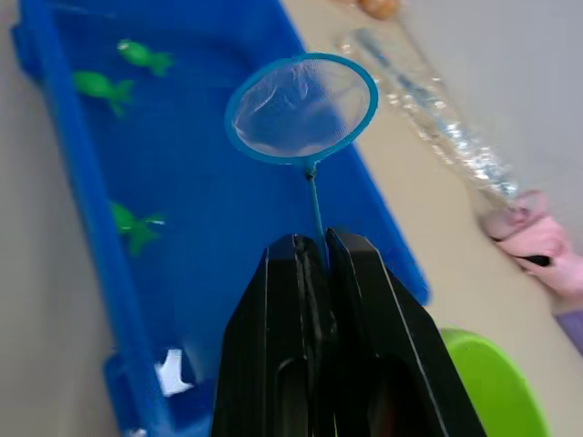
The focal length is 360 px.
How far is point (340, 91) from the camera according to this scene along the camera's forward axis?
175mm

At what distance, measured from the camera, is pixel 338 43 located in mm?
468

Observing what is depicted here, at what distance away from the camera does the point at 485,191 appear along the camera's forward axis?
0.488 m

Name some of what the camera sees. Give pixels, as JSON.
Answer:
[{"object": "net", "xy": [301, 107]}]

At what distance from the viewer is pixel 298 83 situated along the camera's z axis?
0.177 m

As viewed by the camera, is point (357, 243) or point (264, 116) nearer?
point (357, 243)

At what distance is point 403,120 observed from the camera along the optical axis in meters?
0.468

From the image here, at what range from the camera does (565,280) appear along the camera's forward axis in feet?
1.500

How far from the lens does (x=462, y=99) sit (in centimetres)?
57.8

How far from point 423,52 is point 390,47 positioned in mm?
105

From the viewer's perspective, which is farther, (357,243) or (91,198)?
(91,198)

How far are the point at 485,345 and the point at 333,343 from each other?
22.2cm

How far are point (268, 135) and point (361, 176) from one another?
105mm

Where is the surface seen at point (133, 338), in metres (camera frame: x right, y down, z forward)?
(-0.059, 0.046, 0.132)

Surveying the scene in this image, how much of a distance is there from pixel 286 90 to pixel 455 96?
1.620 feet

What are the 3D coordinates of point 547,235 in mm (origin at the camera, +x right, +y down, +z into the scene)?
(348, 27, 479)

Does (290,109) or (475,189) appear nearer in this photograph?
(290,109)

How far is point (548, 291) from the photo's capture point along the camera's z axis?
17.95 inches
